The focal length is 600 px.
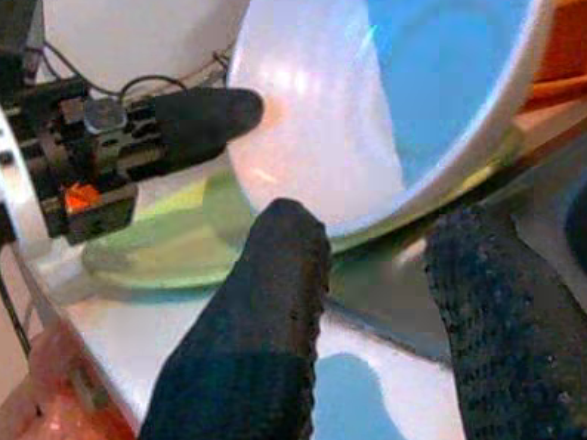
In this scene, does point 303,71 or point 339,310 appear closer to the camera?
point 339,310

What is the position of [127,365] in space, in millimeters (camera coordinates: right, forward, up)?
(-67, 249, -59)

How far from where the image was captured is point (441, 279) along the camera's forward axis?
9.3 centimetres

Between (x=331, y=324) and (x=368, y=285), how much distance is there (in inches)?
0.80

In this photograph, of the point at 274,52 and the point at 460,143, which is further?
the point at 274,52

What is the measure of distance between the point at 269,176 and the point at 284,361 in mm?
207

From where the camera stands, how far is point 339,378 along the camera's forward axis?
0.188 m

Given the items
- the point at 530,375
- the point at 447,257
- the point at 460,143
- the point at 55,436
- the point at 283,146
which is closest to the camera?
the point at 530,375

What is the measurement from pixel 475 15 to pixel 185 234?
0.204 metres

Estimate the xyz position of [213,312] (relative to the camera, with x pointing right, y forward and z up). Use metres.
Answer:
(-0.010, 0.073, -0.011)

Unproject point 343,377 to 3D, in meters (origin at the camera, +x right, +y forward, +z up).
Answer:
(0.016, 0.188, -0.049)

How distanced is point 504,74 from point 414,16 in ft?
0.333

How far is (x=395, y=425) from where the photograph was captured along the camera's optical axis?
0.523ft

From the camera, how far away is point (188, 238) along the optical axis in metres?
0.341

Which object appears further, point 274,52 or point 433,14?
point 274,52

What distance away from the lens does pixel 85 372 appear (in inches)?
19.45

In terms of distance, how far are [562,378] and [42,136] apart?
0.756ft

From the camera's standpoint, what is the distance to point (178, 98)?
0.271m

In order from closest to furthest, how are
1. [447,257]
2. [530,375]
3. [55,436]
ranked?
[530,375] < [447,257] < [55,436]

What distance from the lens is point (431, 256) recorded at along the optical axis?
98 mm

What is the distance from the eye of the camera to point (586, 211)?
10.02 inches

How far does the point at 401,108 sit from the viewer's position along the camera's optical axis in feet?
0.851
